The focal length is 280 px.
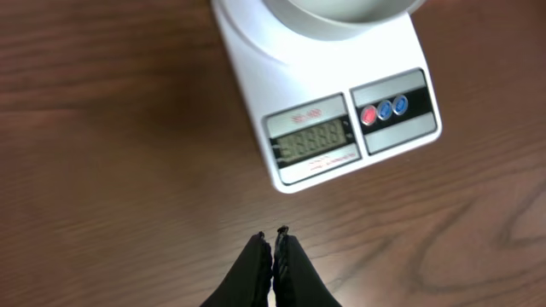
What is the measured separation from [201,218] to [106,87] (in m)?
0.127

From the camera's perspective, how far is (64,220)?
0.204 meters

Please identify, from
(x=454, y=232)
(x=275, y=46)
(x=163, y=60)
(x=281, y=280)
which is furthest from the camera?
(x=454, y=232)

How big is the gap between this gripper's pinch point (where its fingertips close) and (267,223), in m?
0.132

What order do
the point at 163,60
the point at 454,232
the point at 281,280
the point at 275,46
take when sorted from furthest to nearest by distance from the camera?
the point at 454,232 > the point at 163,60 > the point at 275,46 > the point at 281,280

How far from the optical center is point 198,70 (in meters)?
0.225

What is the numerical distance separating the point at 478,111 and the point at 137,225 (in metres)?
0.315

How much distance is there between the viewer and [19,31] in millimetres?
209

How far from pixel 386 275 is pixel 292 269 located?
0.669 ft

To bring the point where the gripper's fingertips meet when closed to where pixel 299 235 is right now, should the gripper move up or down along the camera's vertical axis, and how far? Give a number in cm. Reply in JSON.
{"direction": "down", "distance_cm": 3.4}

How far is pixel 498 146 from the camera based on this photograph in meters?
0.259

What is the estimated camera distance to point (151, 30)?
222mm

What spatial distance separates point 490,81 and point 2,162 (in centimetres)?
41.9

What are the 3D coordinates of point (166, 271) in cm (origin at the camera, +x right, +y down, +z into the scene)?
(-8.3, 9.1, 21.2)

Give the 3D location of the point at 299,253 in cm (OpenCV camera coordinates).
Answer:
(0.7, 2.8, 7.9)

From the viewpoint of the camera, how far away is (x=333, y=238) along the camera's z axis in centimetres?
23.1

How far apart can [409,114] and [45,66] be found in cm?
29.0

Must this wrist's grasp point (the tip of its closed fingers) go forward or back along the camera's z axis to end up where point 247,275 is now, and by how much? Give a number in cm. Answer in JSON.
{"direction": "back", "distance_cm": 2.9}

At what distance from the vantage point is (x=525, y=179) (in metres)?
0.261

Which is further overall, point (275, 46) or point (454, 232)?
point (454, 232)

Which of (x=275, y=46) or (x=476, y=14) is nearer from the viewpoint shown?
(x=275, y=46)

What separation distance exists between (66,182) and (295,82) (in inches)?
7.43

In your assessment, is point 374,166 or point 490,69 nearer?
point 374,166

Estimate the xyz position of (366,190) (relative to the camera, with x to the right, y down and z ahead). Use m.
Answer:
(0.078, 0.032, 0.238)

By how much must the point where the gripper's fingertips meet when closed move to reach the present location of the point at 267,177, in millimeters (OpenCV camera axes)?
(-5, -14, 132)

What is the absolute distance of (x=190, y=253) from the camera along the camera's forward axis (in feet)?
0.705

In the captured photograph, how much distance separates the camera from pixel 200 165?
220mm
